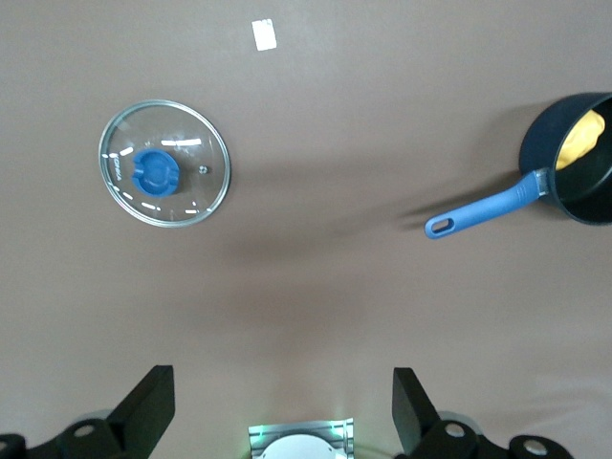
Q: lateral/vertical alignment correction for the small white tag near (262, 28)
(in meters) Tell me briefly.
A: 0.047m left and 0.286m up to line up with the small white tag near (262, 28).
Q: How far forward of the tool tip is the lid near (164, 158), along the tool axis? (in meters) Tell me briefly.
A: That'd be 0.299m.
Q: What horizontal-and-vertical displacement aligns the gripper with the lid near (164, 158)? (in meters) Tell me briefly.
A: 0.166m left and 0.129m up should do it.
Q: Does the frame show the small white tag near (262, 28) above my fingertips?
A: Yes.
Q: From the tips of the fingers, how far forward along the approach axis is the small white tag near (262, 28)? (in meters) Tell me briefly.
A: The small white tag near (262, 28): 0.310m.
